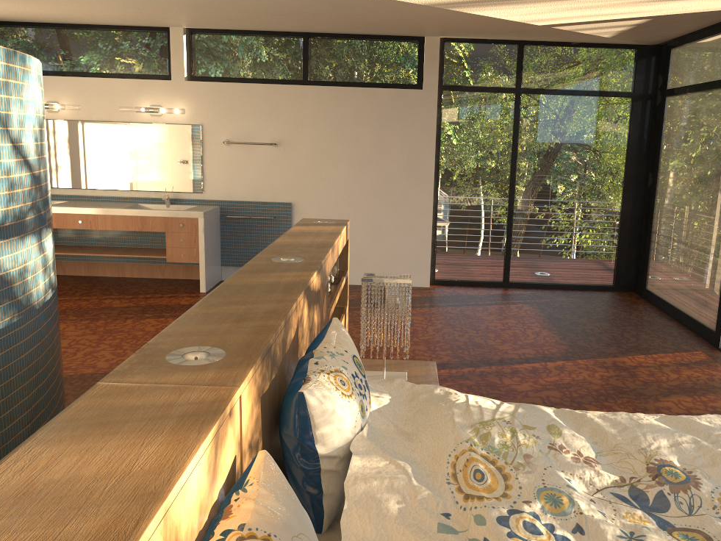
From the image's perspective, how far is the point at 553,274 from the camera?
6680 mm

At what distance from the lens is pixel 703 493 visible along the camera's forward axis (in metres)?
1.71

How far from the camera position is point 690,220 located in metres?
5.37

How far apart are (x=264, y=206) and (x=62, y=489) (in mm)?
5692

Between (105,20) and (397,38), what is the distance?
8.54ft

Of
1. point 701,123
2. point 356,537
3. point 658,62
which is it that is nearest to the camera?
point 356,537

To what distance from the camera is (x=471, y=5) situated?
3.07 metres

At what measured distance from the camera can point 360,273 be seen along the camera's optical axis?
6707 mm

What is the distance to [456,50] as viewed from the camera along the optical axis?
248 inches

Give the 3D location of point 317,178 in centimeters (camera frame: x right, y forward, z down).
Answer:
(-42, 654, -92)

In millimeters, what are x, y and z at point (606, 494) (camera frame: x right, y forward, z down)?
(666, 1724, 606)

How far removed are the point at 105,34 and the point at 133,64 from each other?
0.37 metres

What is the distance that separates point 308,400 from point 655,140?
574 centimetres

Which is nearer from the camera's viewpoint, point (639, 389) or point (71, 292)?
point (639, 389)

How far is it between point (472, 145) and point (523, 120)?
0.56 m

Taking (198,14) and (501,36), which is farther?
(501,36)

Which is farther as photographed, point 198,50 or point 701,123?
point 198,50

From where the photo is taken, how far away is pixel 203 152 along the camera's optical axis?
21.5ft

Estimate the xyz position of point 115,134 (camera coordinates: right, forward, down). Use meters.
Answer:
(-2.41, 6.57, -1.34)

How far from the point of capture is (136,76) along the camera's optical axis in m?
6.53

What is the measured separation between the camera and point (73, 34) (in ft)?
21.3

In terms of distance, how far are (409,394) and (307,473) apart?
585mm

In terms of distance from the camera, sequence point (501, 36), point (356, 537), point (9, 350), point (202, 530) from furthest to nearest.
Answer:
point (501, 36), point (9, 350), point (356, 537), point (202, 530)
